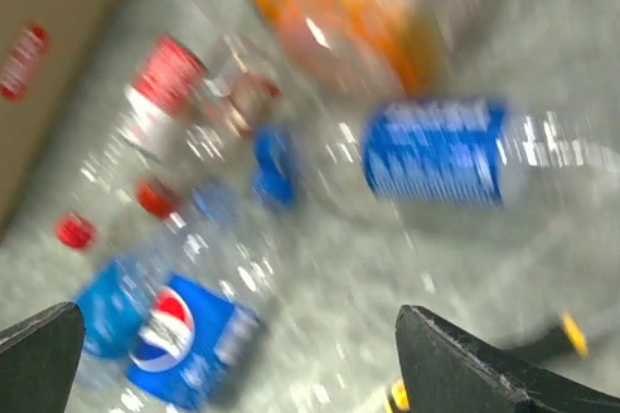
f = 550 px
Would the bottle located at 397,155 need a longer hook than the red cap located at 74,231 to pull it in to the camera?
Options: yes | no
no
In the horizontal range covered by the blue label located at 430,151 and the screwdriver located at 571,334, is the blue label located at 430,151 at the left or right end?
Options: left | right
left
Would packing the screwdriver located at 571,334 away shrink the tally of items left of the gripper in the camera's view?
Options: yes | no
no
If the blue label located at 430,151 and the red cap located at 74,231 swapped places, would the blue label located at 430,151 look smaller to the camera afterward?
Options: yes | no
yes
If I slice the image with a vertical cut through the gripper, which piece, left or right, would contain the red cap located at 74,231?
Options: left | right
left
If y grows downward from the top of the photo, does the blue label located at 430,151 have a bigger y than the screwdriver located at 571,334?
Options: yes | no
no
